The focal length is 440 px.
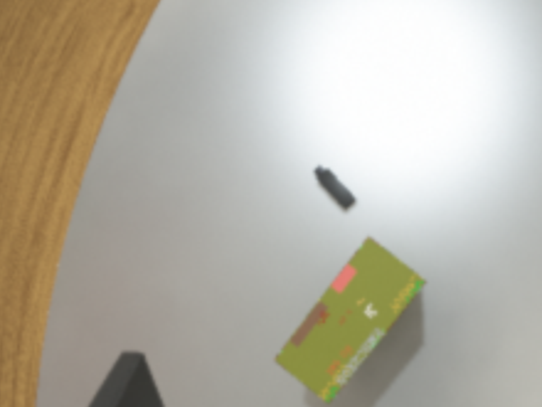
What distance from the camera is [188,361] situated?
1.208 feet

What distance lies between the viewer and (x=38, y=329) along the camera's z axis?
1429 mm

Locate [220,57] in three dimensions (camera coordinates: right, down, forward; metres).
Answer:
(-0.052, -0.139, 0.407)

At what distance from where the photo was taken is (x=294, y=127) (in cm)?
37.1

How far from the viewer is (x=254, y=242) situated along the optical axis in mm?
365

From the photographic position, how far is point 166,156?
406 mm

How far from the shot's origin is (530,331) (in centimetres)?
28.5

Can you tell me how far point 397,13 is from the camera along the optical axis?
36.2 cm

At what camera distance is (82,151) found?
57.63 inches
